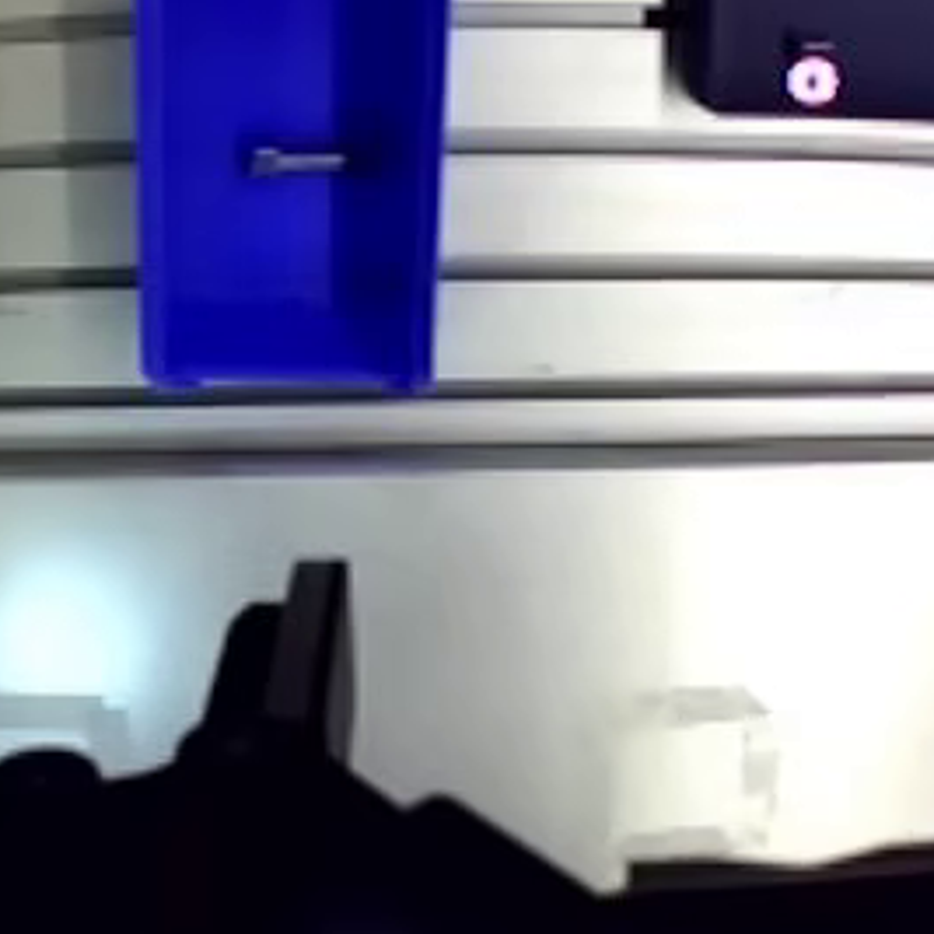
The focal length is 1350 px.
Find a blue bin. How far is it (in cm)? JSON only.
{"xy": [292, 26], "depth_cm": 48.5}
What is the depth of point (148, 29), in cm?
42.1
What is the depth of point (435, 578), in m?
0.561
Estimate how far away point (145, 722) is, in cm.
57.5
